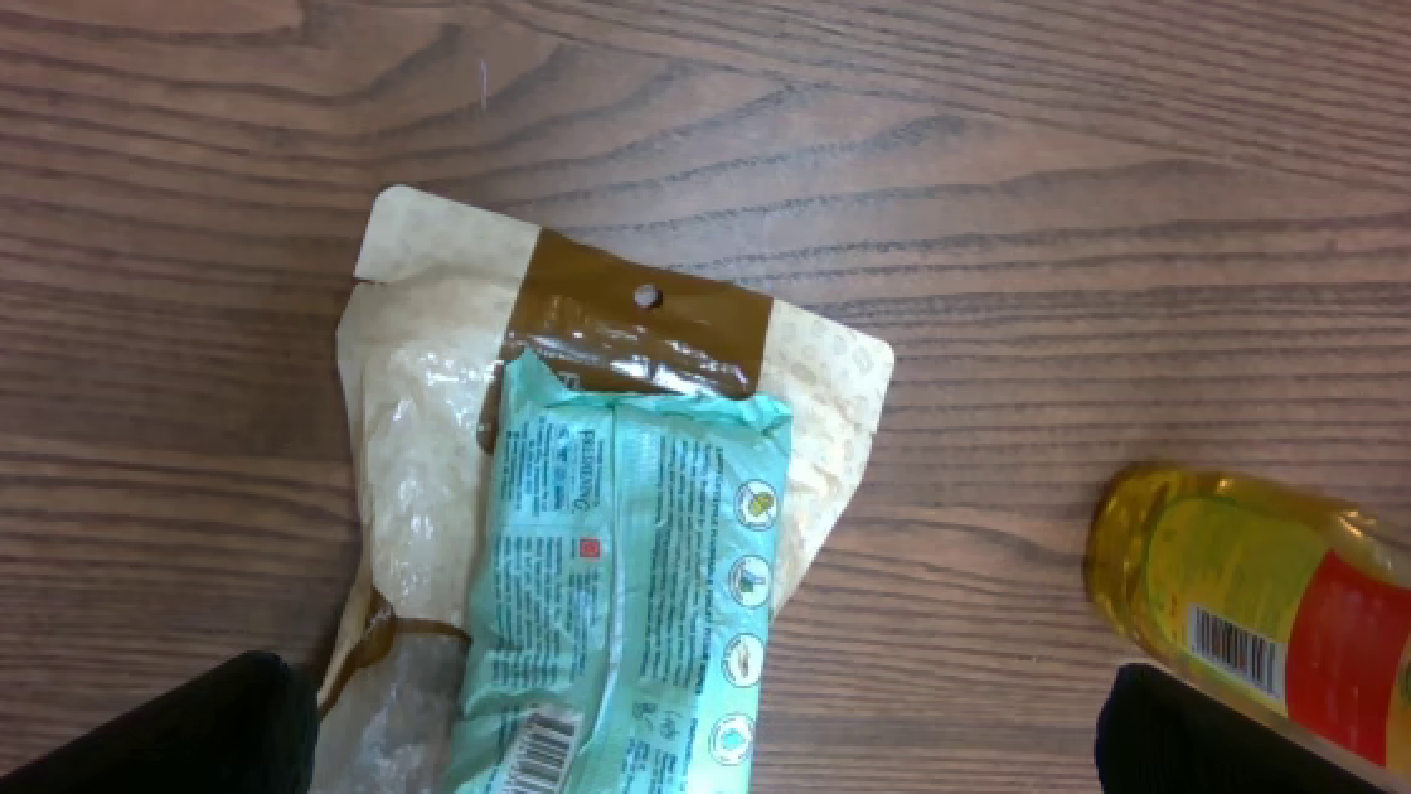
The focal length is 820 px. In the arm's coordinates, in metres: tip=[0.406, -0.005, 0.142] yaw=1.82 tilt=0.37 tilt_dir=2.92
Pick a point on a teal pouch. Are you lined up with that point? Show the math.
Teal pouch: at (633, 507)
Going straight down, the gripper lands at: (613, 498)
Gap right in the image ≈ 0.006 m
Gap up in the image ≈ -0.002 m
Image right, in the arm's axes = (cos(yaw), sin(yaw)) = (cos(1.82), sin(1.82)) = (-0.247, 0.969)
Image up, in the arm's axes = (-sin(yaw), cos(yaw)) = (-0.969, -0.247)
Move = gap right × image right + gap up × image up = 0.006 × (-0.247, 0.969) + (-0.002) × (-0.969, -0.247) = (0.000, 0.006) m
Goal = tip + move = (0.406, -0.005) + (0.000, 0.006) = (0.406, 0.001) m
Distance to move = √(0.000² + 0.006²) = 0.006 m
Lined up (within 0.02 m)? 0.006 < 0.02, so yes
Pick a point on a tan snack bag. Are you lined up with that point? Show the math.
Tan snack bag: at (482, 288)
Going straight down, the gripper lands at: (613, 498)
Gap right in the image ≈ -0.031 m
Gap up in the image ≈ 0.051 m
Image right, in the arm's axes = (cos(yaw), sin(yaw)) = (cos(1.82), sin(1.82)) = (-0.247, 0.969)
Image up, in the arm's axes = (-sin(yaw), cos(yaw)) = (-0.969, -0.247)
Move = gap right × image right + gap up × image up = -0.031 × (-0.247, 0.969) + 0.051 × (-0.969, -0.247) = (-0.042, -0.043) m
Goal = tip + move = (0.406, -0.005) + (-0.042, -0.043) = (0.364, -0.048) m
Distance to move = √((-0.042)² + (-0.043)²) = 0.060 m
Lined up (within 0.02 m)? 0.060 ≥ 0.02, so no
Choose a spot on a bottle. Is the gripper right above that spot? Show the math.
Bottle: at (1251, 578)
Going straight down, the gripper lands at: (613, 498)
Gap right in the image ≈ 0.167 m
Gap up in the image ≈ -0.023 m
Image right, in the arm's axes = (cos(yaw), sin(yaw)) = (cos(1.82), sin(1.82)) = (-0.247, 0.969)
Image up, in the arm's axes = (-sin(yaw), cos(yaw)) = (-0.969, -0.247)
Move = gap right × image right + gap up × image up = 0.167 × (-0.247, 0.969) + (-0.023) × (-0.969, -0.247) = (-0.019, 0.168) m
Goal = tip + move = (0.406, -0.005) + (-0.019, 0.168) = (0.387, 0.163) m
Distance to move = √((-0.019)² + 0.168²) = 0.169 m
Lined up (within 0.02 m)? 0.169 ≥ 0.02, so no
